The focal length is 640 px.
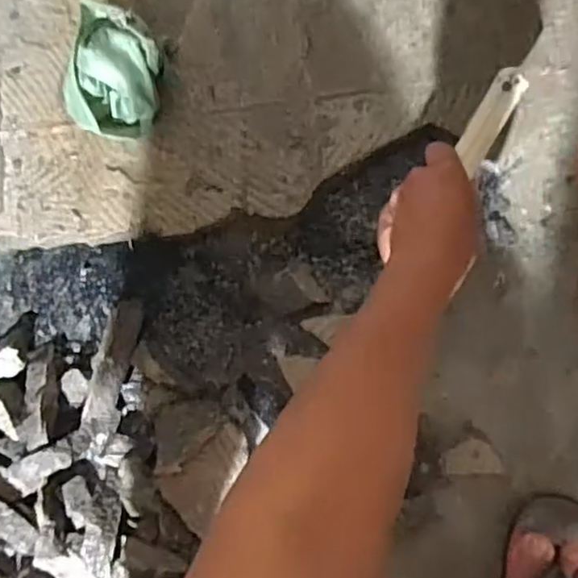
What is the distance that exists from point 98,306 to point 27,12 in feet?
1.00

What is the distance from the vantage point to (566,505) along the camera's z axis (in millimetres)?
584

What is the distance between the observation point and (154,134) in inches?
23.88

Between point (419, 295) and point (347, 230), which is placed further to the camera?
point (347, 230)

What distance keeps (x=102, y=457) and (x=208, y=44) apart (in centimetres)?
41.8

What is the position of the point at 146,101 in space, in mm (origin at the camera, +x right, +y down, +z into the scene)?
(-132, -173, 581)

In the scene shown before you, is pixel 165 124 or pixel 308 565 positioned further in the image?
pixel 165 124

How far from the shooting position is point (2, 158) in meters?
0.63

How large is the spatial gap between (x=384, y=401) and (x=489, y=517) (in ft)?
1.12

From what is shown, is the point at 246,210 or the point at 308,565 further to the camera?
the point at 246,210

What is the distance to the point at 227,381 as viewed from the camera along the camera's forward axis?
2.050ft

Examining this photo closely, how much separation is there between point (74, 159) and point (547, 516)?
0.56m

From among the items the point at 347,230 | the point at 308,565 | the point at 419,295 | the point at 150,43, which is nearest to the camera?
the point at 308,565

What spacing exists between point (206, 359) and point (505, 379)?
284 millimetres

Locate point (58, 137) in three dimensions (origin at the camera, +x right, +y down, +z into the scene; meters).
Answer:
(-0.229, -0.150, 0.623)

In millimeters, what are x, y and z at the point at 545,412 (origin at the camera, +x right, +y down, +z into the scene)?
(234, 113, 593)

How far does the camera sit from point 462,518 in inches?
23.77

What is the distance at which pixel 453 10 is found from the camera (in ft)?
1.92

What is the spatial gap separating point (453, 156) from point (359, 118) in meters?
0.11

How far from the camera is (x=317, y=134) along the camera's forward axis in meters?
0.60

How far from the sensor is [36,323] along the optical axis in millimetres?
647

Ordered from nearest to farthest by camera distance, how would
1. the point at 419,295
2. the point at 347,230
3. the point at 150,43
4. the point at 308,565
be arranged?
1. the point at 308,565
2. the point at 419,295
3. the point at 150,43
4. the point at 347,230

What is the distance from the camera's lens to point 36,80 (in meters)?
0.63
